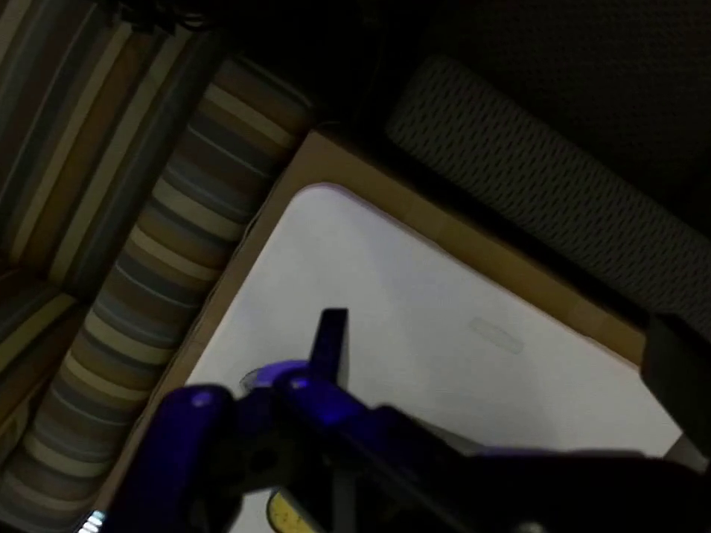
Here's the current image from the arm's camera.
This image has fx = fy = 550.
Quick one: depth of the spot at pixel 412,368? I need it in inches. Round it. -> 27in.
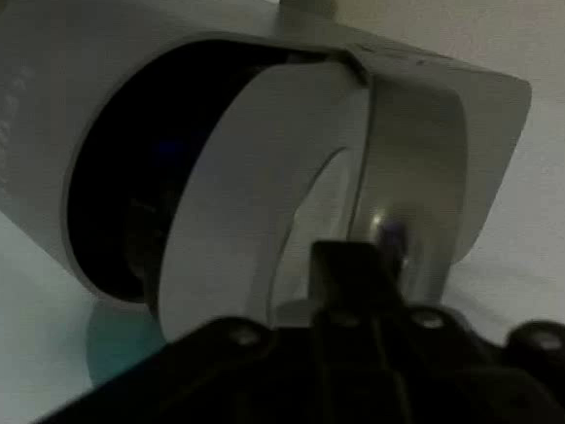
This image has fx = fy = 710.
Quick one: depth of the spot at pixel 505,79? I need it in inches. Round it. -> 15in.
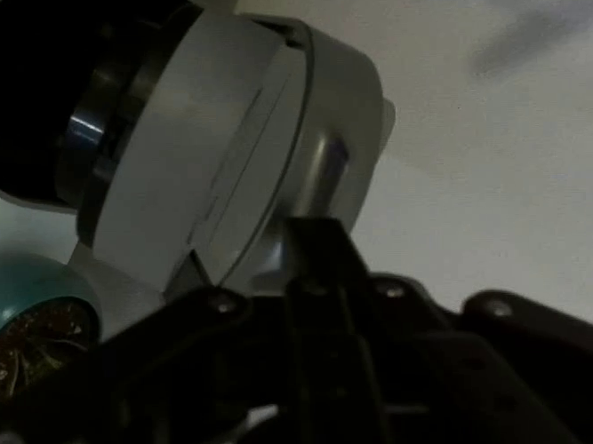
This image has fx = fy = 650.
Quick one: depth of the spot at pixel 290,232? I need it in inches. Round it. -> 6in.
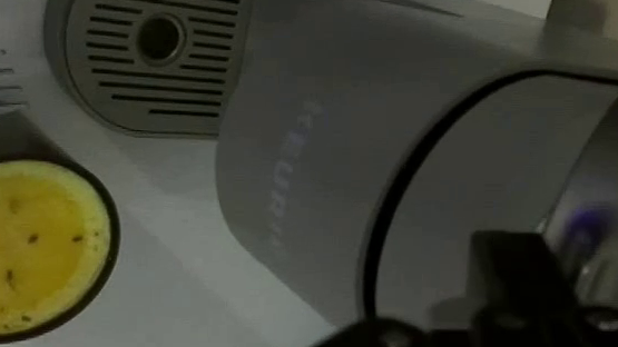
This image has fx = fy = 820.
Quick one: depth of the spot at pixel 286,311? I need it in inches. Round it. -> 24in.
